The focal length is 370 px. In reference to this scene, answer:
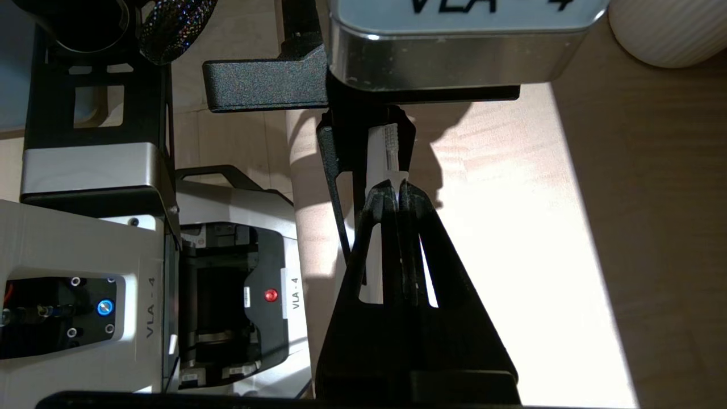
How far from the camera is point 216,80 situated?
0.393 ft

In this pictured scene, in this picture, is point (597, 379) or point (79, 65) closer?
point (597, 379)

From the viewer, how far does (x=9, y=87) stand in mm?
966

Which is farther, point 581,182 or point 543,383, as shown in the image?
point 581,182

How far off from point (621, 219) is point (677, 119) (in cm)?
9.8

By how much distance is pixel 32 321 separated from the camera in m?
0.37

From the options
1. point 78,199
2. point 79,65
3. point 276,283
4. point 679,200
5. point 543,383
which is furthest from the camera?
point 276,283

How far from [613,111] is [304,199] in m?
0.25

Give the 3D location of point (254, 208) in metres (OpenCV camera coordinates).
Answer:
(-0.254, 0.009, 0.813)

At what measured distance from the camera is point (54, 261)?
10.13 inches

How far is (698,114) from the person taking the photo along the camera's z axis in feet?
0.94

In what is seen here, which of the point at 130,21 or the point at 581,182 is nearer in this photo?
the point at 581,182

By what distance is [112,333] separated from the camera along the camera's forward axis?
0.39 meters

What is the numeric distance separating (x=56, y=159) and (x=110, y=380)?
26.3 cm

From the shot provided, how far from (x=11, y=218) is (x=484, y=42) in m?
0.29

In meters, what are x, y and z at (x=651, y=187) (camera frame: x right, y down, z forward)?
(0.213, -0.013, 0.275)

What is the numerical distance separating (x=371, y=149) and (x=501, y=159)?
0.573 ft

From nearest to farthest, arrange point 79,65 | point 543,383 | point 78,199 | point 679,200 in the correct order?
point 543,383 < point 679,200 < point 78,199 < point 79,65

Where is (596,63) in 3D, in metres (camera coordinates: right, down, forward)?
(0.186, -0.115, 0.297)

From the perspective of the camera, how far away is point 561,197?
0.27 meters

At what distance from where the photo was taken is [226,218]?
0.81 meters

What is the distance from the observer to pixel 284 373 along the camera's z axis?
0.74 m

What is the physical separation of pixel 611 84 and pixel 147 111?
1.600 ft
